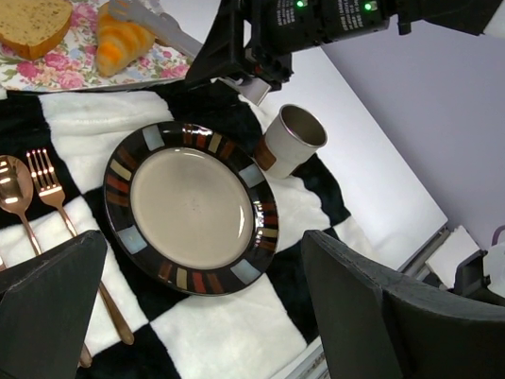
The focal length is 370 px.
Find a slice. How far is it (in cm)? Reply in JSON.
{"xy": [23, 14], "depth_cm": 44.0}
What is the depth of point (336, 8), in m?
0.314
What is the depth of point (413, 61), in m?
0.723
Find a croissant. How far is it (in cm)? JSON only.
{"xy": [124, 41], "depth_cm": 48.1}
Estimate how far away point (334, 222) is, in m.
0.543
